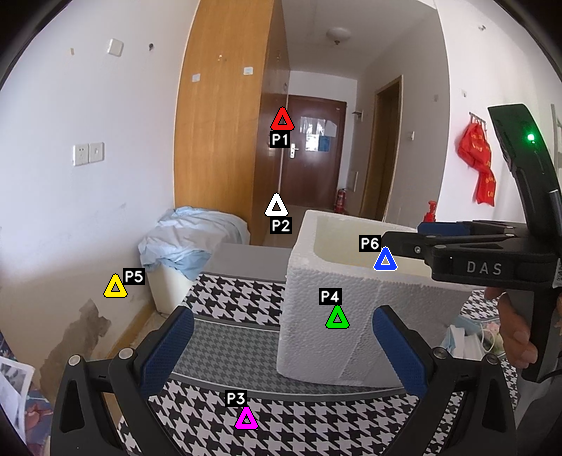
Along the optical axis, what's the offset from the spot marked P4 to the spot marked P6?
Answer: approximately 0.129 m
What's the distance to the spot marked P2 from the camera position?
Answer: approximately 3.546 m
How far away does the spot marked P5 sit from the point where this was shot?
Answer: approximately 0.853 m
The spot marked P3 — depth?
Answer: approximately 0.174 m
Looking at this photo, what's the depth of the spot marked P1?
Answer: approximately 2.904 m
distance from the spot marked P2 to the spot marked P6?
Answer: approximately 3.327 m
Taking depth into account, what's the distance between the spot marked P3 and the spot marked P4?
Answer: approximately 0.152 m
